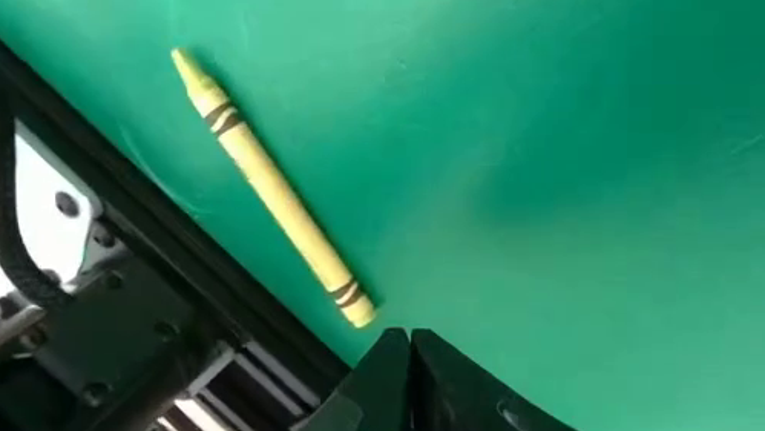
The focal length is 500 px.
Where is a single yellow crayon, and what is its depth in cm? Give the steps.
Location: (272, 186)
Opposite edges: (175, 50), (368, 325)
Apparent size = sqrt((368 - 175)^2 + (325 - 50)^2) = 336 px
Physical size ≈ 10.8 cm
Depth = focal length * physical size / apparent size = 500 * 10.8 / 336 = 16.1 cm
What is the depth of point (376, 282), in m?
0.171
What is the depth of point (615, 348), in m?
0.143
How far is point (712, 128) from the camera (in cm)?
9.8
